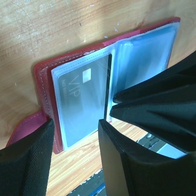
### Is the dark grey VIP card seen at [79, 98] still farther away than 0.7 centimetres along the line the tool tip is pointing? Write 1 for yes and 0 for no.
1

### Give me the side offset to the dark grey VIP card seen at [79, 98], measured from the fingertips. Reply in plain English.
Just about 0.3 centimetres to the right.

